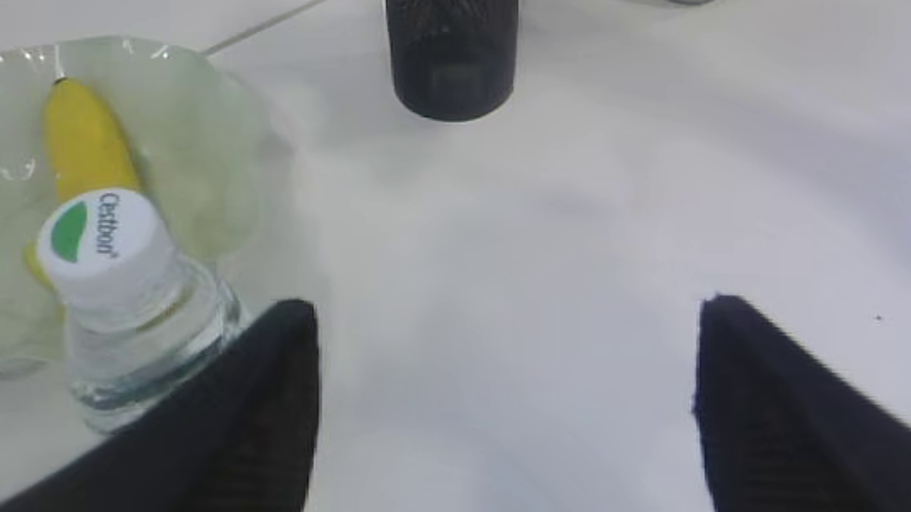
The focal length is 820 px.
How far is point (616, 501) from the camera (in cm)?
35.5
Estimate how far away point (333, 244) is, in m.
0.45
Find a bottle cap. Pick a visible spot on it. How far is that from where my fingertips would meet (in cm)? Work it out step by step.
Where the fingertips would meet: at (509, 354), depth ≈ 12.0 cm
Bottle cap: at (106, 245), depth ≈ 22.5 cm
Forward = object depth - fingertip depth = 22.5 - 12.0 = 10.5 cm
Right of the fingertips ≈ -10.7 cm
Down from the fingertips ≈ -0.2 cm
Total distance = sqrt(forward^2 + right^2 + down^2) = sqrt(10.5^2 + (-10.7)^2 + (-0.2)^2) = 15.0 cm
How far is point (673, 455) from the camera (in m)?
0.37
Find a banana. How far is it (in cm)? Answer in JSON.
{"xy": [83, 133], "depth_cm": 44.0}
